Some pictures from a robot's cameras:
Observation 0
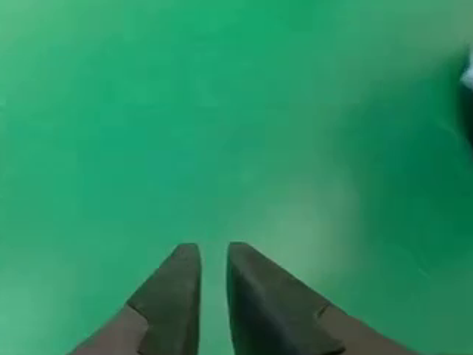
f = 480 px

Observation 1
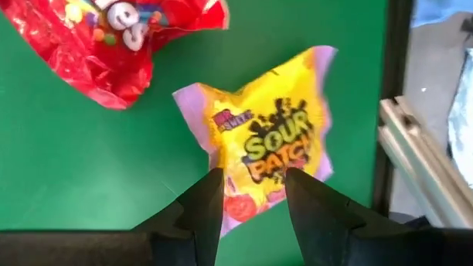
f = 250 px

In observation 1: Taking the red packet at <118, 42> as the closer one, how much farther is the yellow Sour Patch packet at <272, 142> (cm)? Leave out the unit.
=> 2
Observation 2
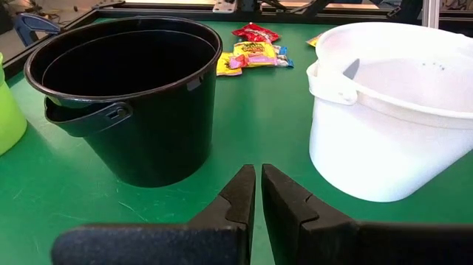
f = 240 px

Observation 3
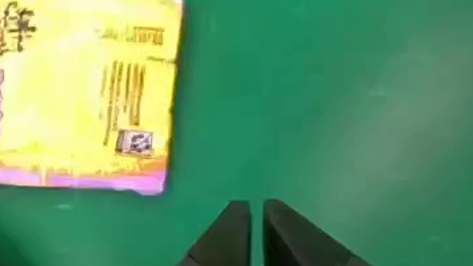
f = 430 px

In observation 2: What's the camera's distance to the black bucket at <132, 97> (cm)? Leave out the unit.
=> 14
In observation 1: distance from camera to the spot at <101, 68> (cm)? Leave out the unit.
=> 9
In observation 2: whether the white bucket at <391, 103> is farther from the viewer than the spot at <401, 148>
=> No
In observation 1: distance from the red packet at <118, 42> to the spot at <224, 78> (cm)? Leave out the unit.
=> 5
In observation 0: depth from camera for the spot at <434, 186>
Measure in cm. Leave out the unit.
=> 27
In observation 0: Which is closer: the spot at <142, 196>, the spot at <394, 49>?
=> spot at <142, 196>
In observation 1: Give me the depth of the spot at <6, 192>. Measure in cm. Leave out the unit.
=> 10
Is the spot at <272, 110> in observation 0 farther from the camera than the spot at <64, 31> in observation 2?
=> No
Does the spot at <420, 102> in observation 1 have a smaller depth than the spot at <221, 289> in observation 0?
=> Yes
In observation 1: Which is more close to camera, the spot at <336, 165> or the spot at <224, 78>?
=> spot at <224, 78>
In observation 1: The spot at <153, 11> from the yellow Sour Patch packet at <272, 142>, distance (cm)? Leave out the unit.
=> 7
